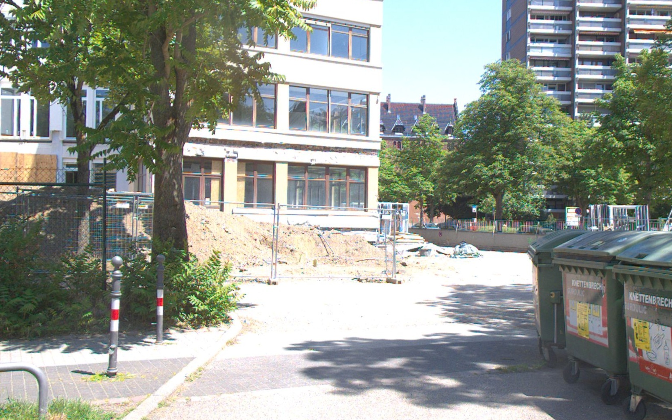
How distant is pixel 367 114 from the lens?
41.5m

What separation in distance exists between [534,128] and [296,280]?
1473 inches

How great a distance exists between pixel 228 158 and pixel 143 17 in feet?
97.7

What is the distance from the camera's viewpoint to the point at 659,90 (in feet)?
48.7

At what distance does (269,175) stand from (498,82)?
2147 centimetres

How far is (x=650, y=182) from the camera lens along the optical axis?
38835 mm

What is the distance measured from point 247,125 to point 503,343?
30973 mm

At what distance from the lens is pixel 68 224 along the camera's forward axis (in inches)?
856

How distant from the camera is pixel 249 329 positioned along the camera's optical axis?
9.49 m

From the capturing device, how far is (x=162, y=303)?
862 centimetres

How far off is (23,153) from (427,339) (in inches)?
1501

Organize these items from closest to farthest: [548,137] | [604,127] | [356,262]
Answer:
[356,262], [604,127], [548,137]

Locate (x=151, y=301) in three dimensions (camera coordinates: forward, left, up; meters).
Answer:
(9.33, 2.43, -1.15)

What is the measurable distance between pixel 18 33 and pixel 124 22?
4.40ft

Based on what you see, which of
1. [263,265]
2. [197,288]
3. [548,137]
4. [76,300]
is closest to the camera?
[76,300]

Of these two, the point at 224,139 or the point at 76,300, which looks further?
the point at 224,139

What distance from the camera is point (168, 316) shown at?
941cm

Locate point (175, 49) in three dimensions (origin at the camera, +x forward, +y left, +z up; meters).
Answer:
(10.51, 2.37, 2.27)

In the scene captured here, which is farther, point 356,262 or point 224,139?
point 224,139

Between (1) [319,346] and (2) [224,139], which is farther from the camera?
(2) [224,139]

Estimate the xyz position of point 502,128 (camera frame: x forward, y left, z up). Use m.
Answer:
(49.78, -11.93, 5.55)

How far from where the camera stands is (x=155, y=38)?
34.8ft

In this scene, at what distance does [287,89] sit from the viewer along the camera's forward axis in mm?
39117
